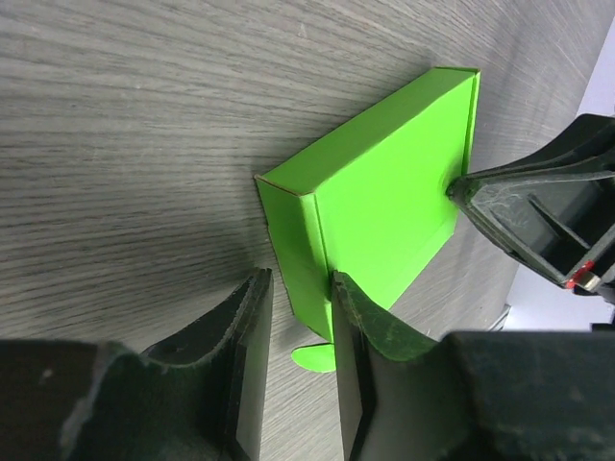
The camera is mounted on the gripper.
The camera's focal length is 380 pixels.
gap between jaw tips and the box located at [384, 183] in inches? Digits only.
2.1
